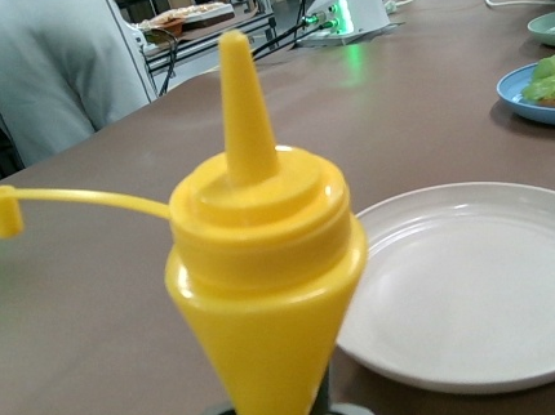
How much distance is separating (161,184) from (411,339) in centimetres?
40.5

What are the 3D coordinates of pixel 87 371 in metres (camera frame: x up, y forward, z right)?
(-0.109, 0.344, -0.125)

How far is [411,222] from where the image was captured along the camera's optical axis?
0.38 meters

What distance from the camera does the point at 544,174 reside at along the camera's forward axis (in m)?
0.41

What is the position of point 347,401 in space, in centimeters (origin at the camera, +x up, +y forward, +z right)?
(-10.3, 26.3, 3.8)

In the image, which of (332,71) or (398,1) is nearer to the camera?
(332,71)

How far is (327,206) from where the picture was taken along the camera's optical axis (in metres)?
0.10

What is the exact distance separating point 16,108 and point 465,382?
1.11 meters

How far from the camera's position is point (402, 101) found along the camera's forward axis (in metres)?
0.67

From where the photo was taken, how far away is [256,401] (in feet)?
0.35

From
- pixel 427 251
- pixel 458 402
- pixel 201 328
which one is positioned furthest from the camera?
pixel 427 251

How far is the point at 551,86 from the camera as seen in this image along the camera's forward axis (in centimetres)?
51.0

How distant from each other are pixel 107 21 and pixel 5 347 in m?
0.86

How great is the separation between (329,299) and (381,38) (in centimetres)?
107.5

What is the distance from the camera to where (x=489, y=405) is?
0.24 m

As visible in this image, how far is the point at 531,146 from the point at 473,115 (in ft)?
0.38

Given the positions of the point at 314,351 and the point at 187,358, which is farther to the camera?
the point at 187,358

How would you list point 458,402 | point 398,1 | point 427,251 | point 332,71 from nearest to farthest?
point 458,402
point 427,251
point 332,71
point 398,1

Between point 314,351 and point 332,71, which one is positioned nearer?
point 314,351

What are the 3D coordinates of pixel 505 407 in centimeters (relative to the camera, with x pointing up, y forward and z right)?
(-9.8, 23.2, 11.1)

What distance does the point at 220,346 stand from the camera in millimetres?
102

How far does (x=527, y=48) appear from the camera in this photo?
0.75 m

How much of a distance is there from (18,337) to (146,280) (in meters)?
0.10
